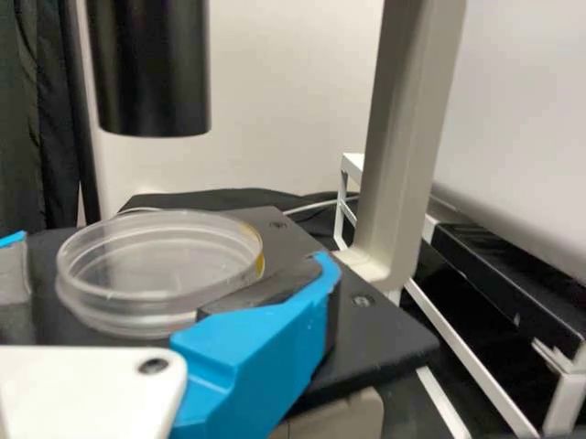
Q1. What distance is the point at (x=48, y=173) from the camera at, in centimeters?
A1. 97.7 centimeters.

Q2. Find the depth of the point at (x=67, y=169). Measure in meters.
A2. 0.981 meters.

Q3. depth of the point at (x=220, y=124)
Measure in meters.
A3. 0.944 meters.

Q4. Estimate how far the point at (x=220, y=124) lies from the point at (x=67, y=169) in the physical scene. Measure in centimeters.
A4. 38.2 centimeters.

